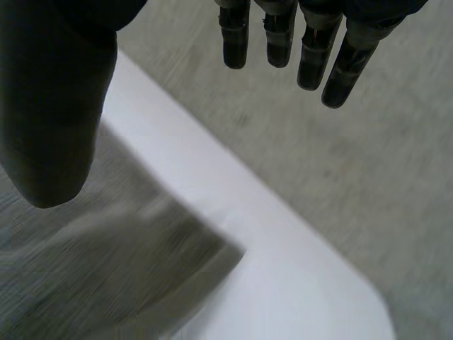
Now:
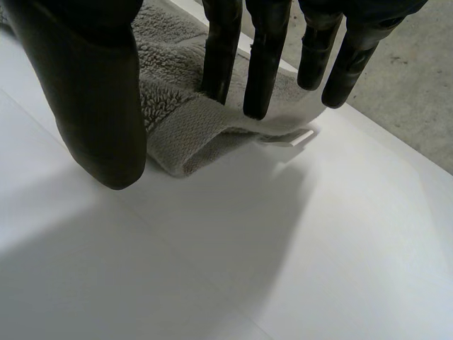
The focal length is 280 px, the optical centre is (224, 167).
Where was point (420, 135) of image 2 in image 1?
[347, 244]
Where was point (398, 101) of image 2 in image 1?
[329, 210]
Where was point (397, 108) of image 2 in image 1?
[328, 216]
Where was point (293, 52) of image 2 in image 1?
[241, 148]
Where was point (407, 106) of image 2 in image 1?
[336, 216]
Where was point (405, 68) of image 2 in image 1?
[335, 182]
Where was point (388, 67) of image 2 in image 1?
[322, 179]
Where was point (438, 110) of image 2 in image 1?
[361, 224]
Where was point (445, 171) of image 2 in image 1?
[366, 282]
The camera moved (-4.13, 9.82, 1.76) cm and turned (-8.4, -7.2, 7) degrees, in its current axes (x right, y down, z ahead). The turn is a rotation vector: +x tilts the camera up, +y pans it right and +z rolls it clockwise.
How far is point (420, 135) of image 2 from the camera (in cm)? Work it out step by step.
Same point in image 1: (347, 244)
Lens distortion: small
Without the rotation = (347, 244) rotated by (8.4, 7.2, -7) degrees = (394, 187)
Parallax in y = 187 - 135 = 52 px
Pixels from centre = 187 - 167 = 20 px
Depth = (focal length · move down - pixels from centre · move ahead) / parallax = (280 · 9.82 - 20 · 1.76) / 52 = (2749.6 - 35.2) / 52 = 2714.4 / 52 = 52.2 cm
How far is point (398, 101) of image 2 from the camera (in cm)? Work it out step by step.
Same point in image 1: (329, 210)
Lens distortion: small
Without the rotation = (329, 210) rotated by (8.4, 7.2, -7) degrees = (372, 154)
Parallax in y = 154 - 101 = 53 px
Pixels from centre = 154 - 167 = -13 px
Depth = (focal length · move down - pixels from centre · move ahead) / parallax = (280 · 9.82 - (-13) · 1.76) / 53 = (2749.6 - (-22.88)) / 53 = 2772.48 / 53 = 52.3 cm
